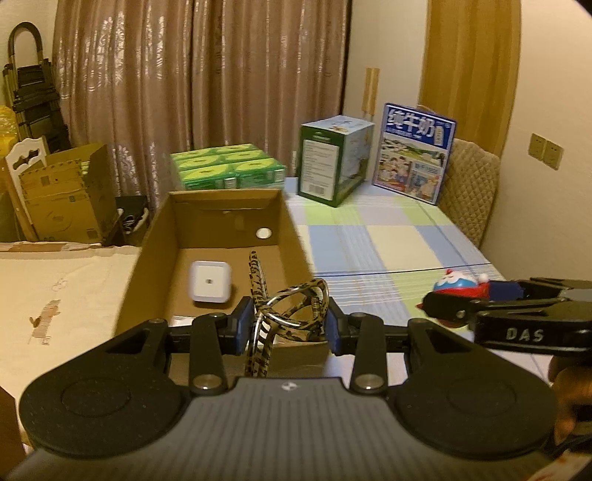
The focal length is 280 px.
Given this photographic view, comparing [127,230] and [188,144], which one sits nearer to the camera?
[127,230]

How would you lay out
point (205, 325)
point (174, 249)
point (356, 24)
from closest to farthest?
point (205, 325) < point (174, 249) < point (356, 24)

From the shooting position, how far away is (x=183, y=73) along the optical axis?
1.284 meters

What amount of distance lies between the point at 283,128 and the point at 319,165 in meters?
0.978

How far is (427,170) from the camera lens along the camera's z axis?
0.760m

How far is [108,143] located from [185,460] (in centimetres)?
191.4

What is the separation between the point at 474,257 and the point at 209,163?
2.375 ft

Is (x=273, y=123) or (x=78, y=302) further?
(x=273, y=123)

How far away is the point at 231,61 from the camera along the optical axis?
1.313 m

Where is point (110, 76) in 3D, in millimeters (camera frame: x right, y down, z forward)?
(-1083, -965, 1207)

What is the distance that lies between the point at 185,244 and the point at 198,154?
1.089ft

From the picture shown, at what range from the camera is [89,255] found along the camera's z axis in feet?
2.915

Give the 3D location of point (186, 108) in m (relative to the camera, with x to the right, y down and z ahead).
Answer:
(-0.594, -0.731, 1.402)

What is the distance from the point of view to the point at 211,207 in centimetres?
49.7

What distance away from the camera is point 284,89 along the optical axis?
4.705 feet

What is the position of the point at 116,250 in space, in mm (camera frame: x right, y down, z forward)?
(-674, 61, 929)

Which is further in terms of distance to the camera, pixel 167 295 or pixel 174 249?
pixel 174 249

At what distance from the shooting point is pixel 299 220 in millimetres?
669

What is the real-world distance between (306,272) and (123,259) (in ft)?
2.796

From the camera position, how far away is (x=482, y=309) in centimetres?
13.1

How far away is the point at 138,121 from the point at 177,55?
0.477 m

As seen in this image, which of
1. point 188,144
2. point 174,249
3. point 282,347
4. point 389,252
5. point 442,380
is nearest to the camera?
point 442,380

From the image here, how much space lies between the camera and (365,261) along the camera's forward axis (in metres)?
0.554
